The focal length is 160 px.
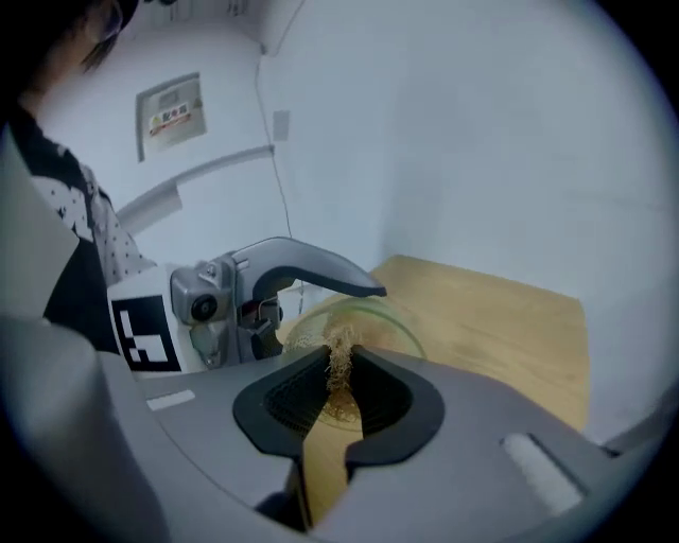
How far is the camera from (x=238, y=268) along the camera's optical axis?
3.63 inches

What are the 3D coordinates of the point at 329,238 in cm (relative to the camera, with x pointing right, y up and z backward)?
(-7.7, 19.4, -101.6)

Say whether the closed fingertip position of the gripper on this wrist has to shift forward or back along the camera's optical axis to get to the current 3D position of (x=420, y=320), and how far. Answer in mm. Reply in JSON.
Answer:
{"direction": "forward", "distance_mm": 208}

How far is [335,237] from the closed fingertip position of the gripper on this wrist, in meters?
0.877

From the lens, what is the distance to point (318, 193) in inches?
34.62

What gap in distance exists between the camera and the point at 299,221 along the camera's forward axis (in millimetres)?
1127

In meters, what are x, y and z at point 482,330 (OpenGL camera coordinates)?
(0.271, -0.120, -0.237)

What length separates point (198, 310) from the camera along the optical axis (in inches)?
2.92

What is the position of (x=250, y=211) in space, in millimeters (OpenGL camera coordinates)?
(-601, 377, -949)

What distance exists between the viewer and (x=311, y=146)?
73.2 cm

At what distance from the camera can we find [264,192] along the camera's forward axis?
95.4 cm

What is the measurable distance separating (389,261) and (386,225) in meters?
0.143

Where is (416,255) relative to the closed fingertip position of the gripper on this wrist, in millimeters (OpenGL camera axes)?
(282, 101, -447)

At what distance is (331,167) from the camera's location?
69.0cm

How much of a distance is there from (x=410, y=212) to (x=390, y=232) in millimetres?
123

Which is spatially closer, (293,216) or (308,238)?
(293,216)

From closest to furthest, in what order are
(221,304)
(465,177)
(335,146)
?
(221,304), (465,177), (335,146)

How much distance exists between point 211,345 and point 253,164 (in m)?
1.179

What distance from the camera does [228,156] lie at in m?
0.760

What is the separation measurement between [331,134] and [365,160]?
24.0 cm

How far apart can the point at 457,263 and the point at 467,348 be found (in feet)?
0.983

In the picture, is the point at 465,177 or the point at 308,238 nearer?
the point at 465,177

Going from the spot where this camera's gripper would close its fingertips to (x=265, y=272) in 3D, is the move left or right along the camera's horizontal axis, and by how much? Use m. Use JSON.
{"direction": "left", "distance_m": 0.040}

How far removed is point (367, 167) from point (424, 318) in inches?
21.44

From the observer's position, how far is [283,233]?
1.097 metres

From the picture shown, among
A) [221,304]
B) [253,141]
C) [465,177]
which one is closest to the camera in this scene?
[221,304]
